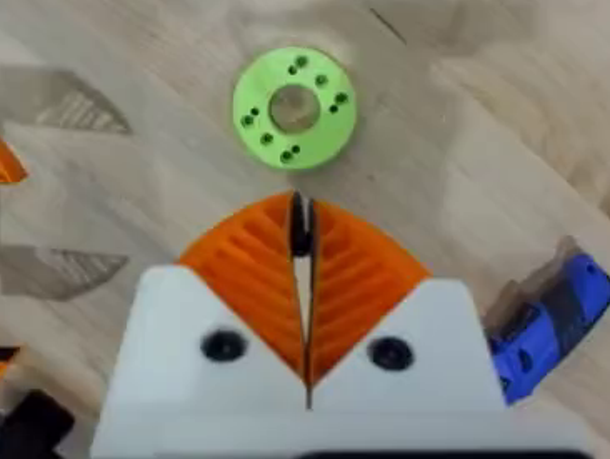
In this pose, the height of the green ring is 0.9 inches.
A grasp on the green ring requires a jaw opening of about 3.5 inches.
